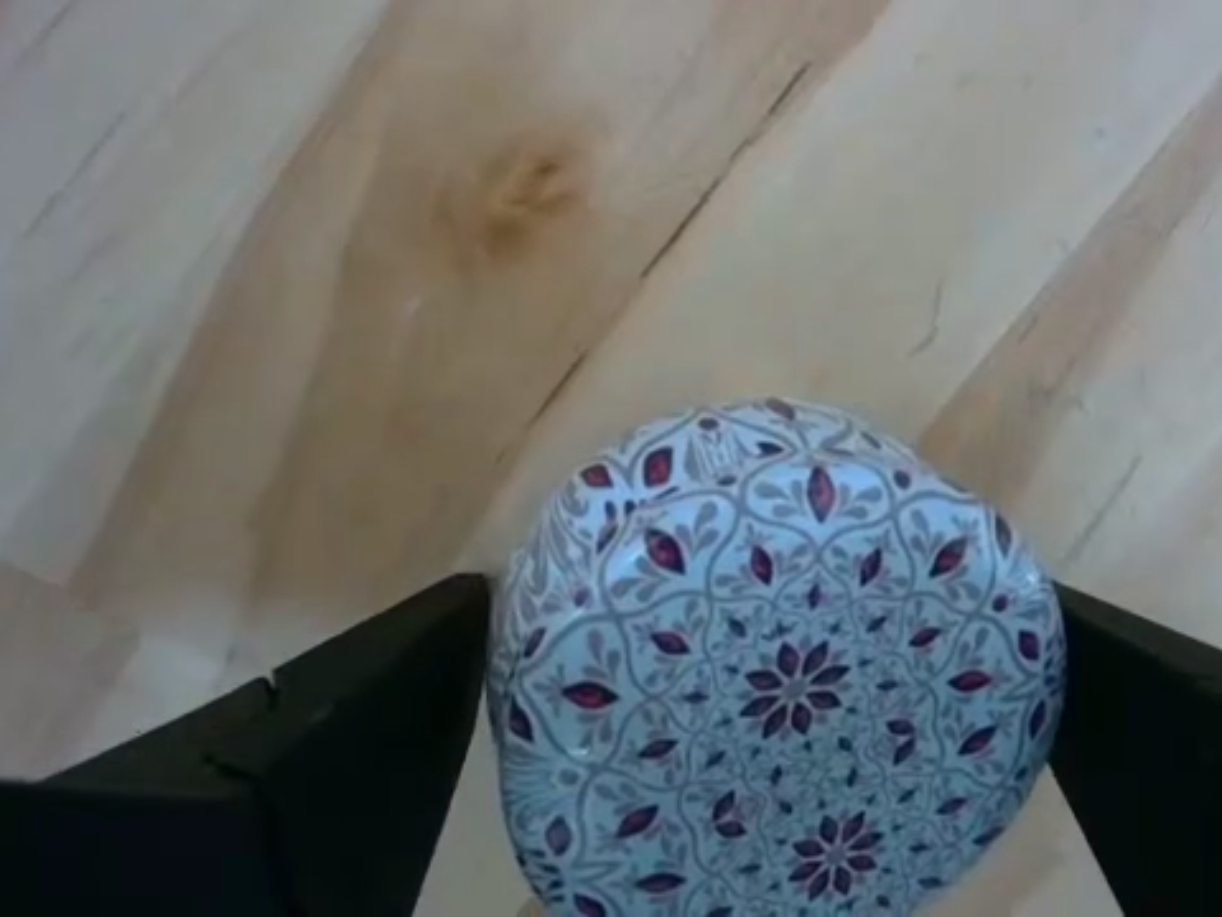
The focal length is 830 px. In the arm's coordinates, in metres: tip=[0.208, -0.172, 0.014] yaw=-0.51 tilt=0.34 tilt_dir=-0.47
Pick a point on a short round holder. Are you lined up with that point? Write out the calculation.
Short round holder: at (785, 666)
Going straight down, the gripper lands at: (753, 610)
Error right in the image: about -0.008 m (measured in the arm's xy plane; from this camera angle, the point appears right of the landing spot)
Error up in the image: about 0.009 m (measured in the arm's xy plane; from this camera angle, the point appears below the landing spot)
Image right, in the arm's axes = (cos(yaw), sin(yaw)) = (cos(-0.51), sin(-0.51)) = (0.873, -0.488)
Image up, in the arm's axes = (-sin(yaw), cos(yaw)) = (0.488, 0.873)
Move = error right * image right + error up * image up = -0.008 * (0.873, -0.488) + 0.009 * (0.488, 0.873) = (-0.003, 0.012) m
Goal = tip + move = (0.208, -0.172) + (-0.003, 0.012) = (0.205, -0.160) m
Distance to move = sqrt((-0.003)^2 + 0.012^2) = 0.012 m
Lined up (within 0.02 m)? 0.012 < 0.02, so yes
